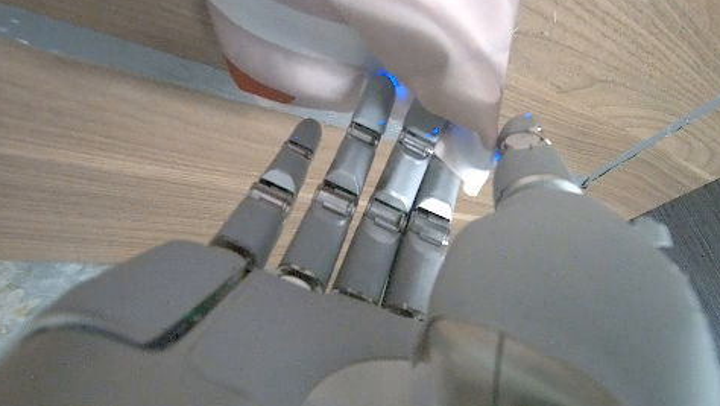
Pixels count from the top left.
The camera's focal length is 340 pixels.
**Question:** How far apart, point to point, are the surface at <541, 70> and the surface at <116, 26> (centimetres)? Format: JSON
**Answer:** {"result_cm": 24.3}

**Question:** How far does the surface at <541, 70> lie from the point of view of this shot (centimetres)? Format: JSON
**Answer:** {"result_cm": 22.5}

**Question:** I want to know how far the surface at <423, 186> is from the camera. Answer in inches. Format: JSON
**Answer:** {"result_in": 5.0}

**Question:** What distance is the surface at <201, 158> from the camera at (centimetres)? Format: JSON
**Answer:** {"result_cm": 24.9}

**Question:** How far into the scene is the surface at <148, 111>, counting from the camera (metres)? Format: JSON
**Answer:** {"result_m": 0.209}

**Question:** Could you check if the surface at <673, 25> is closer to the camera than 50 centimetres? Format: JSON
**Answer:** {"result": true}

